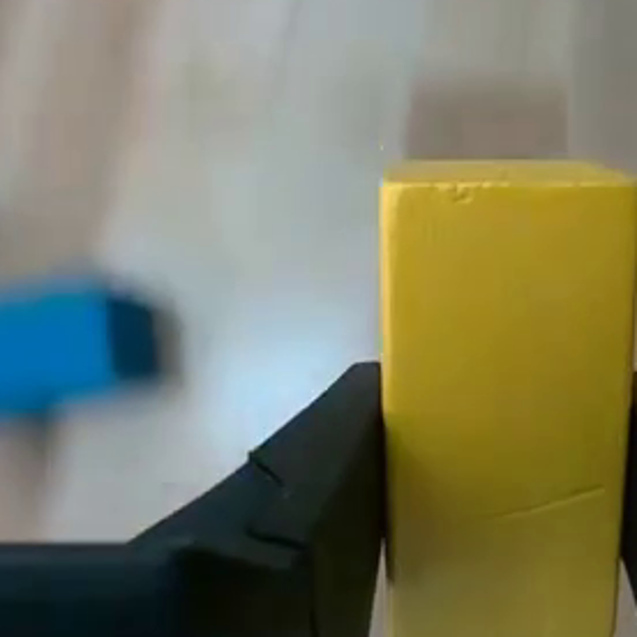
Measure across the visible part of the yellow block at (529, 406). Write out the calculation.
Physical size ≈ 2.9 cm
Edges: (384, 406), (628, 406)
Size in pixels = 628 - 384 = 244 px
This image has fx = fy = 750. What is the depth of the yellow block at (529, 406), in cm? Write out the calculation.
Depth = focal length · physical size / size in pixels = 750 · 2.9 / 244 = 8.9 cm
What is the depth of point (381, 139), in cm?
22.7
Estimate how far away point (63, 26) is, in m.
0.243
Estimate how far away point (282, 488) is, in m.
0.069
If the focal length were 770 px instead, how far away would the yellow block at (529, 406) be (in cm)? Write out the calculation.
Depth = focal length · physical size / size in pixels = 770 · 2.9 / 244 = 9.2 cm
